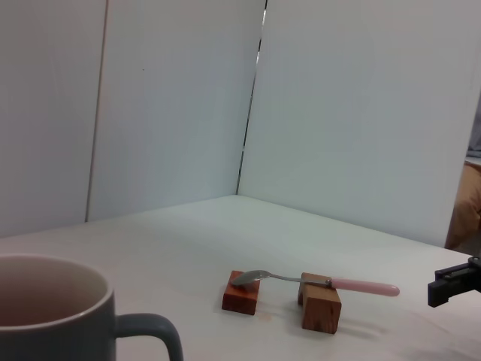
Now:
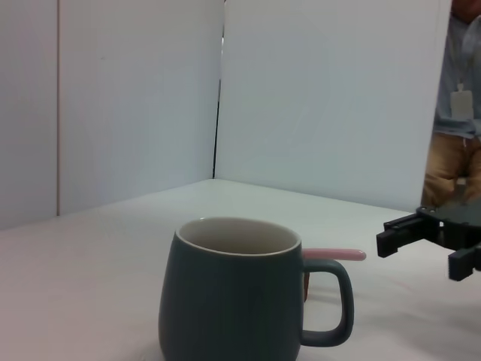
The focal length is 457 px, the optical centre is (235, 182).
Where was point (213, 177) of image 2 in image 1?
[236, 193]
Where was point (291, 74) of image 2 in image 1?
[324, 97]
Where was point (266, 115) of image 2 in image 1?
[295, 135]
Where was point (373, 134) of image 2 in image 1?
[403, 163]
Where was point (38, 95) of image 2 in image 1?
[80, 101]
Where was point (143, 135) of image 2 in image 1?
[173, 147]
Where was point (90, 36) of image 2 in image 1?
[134, 47]
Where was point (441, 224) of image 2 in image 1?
out of view
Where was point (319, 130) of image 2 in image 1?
[348, 155]
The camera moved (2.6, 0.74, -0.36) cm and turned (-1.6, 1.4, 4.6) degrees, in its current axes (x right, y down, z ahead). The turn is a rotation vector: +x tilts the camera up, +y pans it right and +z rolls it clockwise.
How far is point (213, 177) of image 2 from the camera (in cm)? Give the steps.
Match in image 1: (236, 193)
Lens distortion: small
Corrected for the turn = (236, 193) rotated by (1.6, -1.4, -4.6) degrees = (225, 181)
Parallax in x = 225 - 213 = 12 px
Pixels from centre = 225 - 235 = -10 px
Depth = (focal length · move right - pixels from centre · move ahead) / parallax = (457 · 2.6 - (-10) · (-0.36)) / 12 = (1188.2 - 3.6) / 12 = 1184.6 / 12 = 98.7 cm
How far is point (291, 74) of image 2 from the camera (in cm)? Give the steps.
Match in image 1: (324, 97)
Lens distortion: small
Corrected for the turn = (324, 97) rotated by (1.6, -1.4, -4.6) degrees = (305, 78)
Parallax in x = 305 - 291 = 14 px
Pixels from centre = 305 - 235 = 70 px
Depth = (focal length · move right - pixels from centre · move ahead) / parallax = (457 · 2.6 - 70 · (-0.36)) / 14 = (1188.2 - (-25.2)) / 14 = 1213.4 / 14 = 86.7 cm
